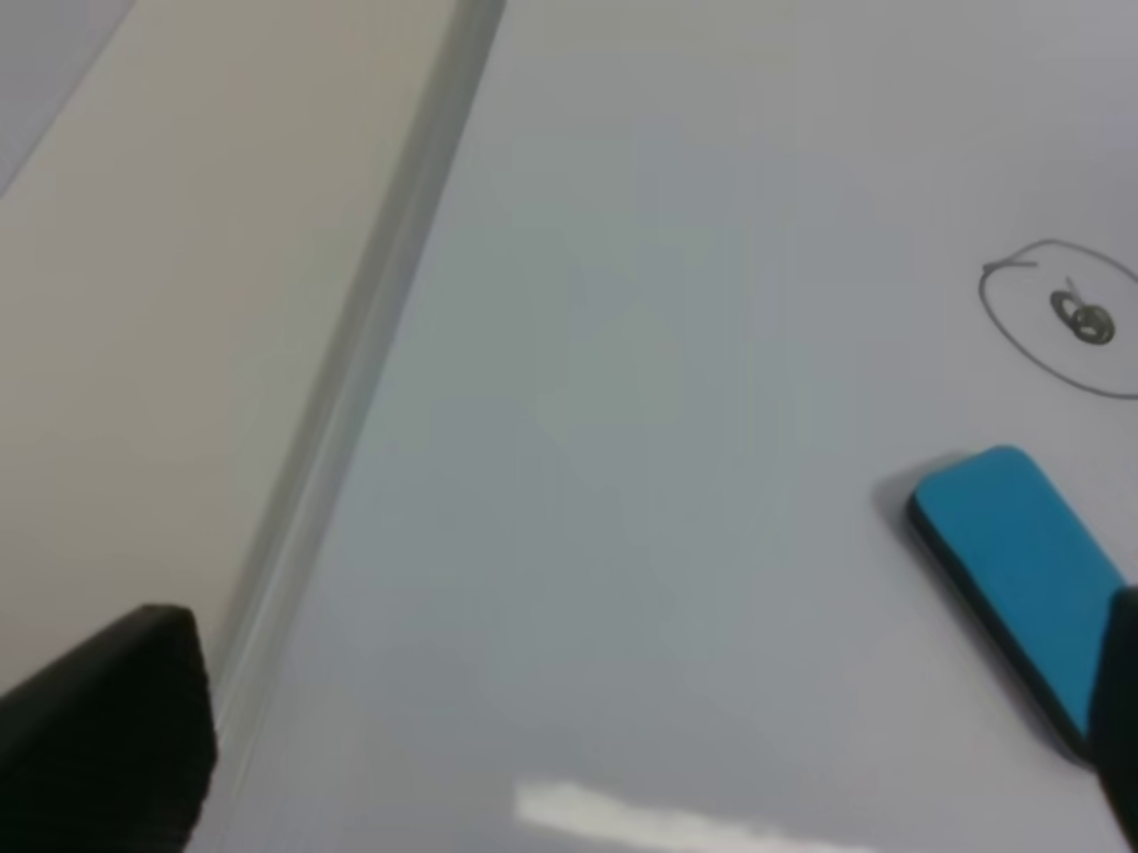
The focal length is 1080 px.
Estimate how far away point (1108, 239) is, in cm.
46.6
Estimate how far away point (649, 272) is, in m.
0.435
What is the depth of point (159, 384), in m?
0.391
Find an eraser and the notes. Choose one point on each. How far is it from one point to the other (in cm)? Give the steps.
Eraser: pixel (1023, 578), depth ≈ 36.0 cm
Notes: pixel (1073, 315), depth ≈ 44.3 cm
Offset across the image ≈ 11.0 cm
Depth offset = 44.3 − 36.0 = 8.3 cm
Straight-line distance = √(offset across the image² + depth offset²) = √(11.0² + 8.3²) = 13.8 cm
